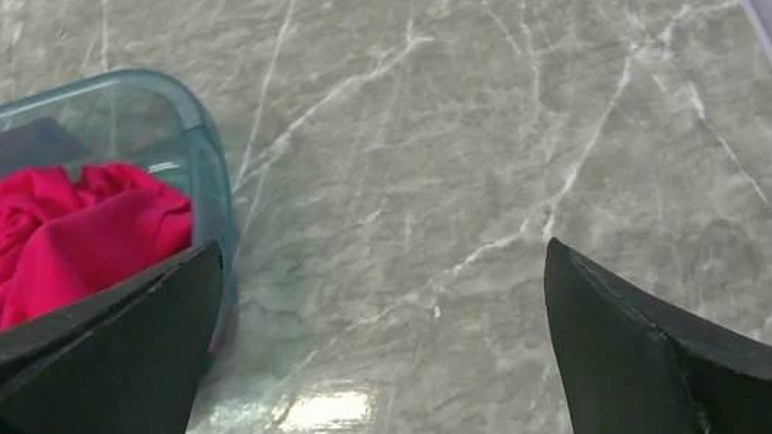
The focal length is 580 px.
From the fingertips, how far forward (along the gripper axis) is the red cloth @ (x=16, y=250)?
12.9 centimetres.
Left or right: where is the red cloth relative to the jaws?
Left.
